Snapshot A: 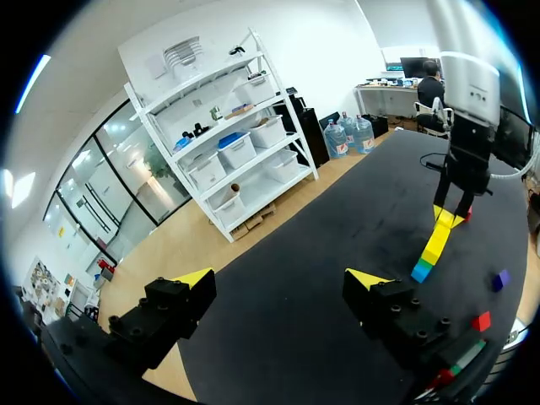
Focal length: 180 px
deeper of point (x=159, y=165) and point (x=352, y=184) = point (x=159, y=165)
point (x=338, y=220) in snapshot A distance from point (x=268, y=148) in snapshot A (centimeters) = 124.3
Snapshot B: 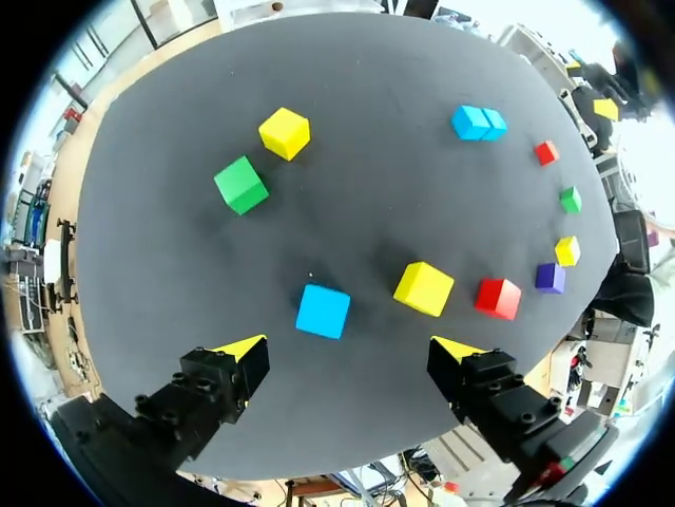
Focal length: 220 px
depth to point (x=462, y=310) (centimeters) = 17.9
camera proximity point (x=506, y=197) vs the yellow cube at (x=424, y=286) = yellow cube at (x=424, y=286)
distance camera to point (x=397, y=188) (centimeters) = 18.5
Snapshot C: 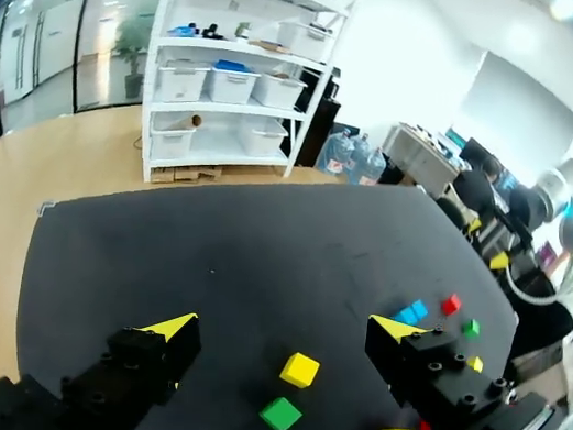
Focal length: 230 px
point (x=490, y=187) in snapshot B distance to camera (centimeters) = 20.0
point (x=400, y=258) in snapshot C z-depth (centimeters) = 45.6
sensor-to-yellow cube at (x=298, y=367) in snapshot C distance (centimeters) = 21.1
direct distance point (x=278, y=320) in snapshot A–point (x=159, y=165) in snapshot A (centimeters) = 294.1
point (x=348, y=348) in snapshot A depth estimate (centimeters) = 20.6
